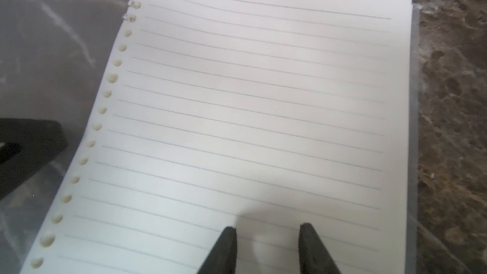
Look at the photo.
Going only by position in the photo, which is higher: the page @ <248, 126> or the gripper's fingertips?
the page @ <248, 126>

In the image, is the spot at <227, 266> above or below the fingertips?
below

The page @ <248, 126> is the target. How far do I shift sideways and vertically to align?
left by 1.2 cm, then up by 3.5 cm

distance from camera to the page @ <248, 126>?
11.6 cm

